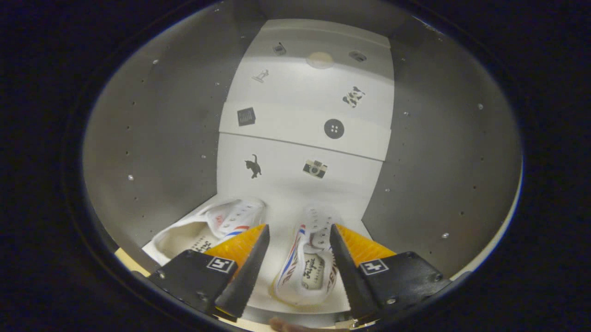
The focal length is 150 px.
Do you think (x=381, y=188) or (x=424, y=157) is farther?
(x=381, y=188)

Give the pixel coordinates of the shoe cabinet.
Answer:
[161,139]

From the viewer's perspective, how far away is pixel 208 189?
264mm

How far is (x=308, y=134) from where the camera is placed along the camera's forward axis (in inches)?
10.06

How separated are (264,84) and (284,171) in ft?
0.652

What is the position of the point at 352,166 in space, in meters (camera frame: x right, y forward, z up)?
(0.099, 0.265, 0.003)

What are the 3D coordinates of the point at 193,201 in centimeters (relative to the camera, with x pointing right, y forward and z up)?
(-19.8, 21.7, -7.2)

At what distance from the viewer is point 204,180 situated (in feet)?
0.810

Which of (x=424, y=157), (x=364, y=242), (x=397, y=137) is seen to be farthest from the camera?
(x=397, y=137)

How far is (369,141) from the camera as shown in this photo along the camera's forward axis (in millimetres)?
252

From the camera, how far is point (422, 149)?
153 mm

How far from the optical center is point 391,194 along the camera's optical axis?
21.6 cm

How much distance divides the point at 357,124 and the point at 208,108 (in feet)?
0.887

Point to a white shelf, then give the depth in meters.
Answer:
(304,131), 0.255 meters

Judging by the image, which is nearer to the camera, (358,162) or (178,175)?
(178,175)

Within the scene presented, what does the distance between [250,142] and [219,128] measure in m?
0.079

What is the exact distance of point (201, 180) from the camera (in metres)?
0.236

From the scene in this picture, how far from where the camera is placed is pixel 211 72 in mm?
164

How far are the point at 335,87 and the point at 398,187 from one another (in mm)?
229
